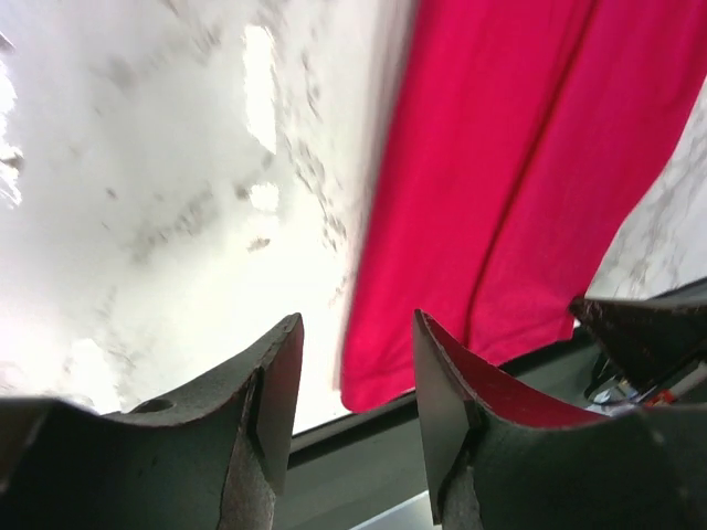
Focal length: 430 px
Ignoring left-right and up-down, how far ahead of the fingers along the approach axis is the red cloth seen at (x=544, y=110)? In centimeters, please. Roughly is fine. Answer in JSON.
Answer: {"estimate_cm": 12}
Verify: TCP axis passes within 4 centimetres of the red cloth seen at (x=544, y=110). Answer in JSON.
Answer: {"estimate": false}
